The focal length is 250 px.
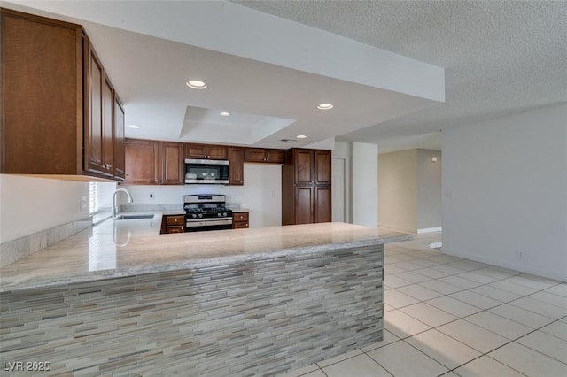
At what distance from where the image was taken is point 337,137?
578 centimetres

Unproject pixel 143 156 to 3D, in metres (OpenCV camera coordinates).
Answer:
(-2.32, -0.53, 4.16)

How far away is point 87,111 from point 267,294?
1.59 m

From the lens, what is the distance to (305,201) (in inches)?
201

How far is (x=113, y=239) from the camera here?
6.28 ft

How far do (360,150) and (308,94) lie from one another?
4.56 meters

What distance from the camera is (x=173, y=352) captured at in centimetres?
154

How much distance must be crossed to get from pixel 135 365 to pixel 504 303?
3.64 metres

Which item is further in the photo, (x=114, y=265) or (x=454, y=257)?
(x=454, y=257)

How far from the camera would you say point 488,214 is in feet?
14.0

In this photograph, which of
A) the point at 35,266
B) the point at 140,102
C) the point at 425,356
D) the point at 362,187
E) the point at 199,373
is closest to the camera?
the point at 35,266

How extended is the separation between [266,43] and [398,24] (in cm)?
90

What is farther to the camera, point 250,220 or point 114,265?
point 250,220

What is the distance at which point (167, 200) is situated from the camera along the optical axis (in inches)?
184

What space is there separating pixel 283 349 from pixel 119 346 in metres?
1.07

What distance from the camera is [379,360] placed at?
194 cm

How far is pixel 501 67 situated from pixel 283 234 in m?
2.55

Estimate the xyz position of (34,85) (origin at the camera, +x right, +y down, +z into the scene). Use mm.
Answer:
(-1250, -517, 1266)

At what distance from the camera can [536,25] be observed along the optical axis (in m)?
1.74

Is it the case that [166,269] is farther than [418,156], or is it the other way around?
[418,156]

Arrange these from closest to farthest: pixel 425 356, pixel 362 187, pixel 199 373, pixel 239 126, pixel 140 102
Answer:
pixel 199 373
pixel 425 356
pixel 140 102
pixel 239 126
pixel 362 187

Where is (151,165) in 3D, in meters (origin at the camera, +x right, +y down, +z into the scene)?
(-2.19, -0.38, 4.21)

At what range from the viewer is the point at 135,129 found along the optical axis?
3.56 metres
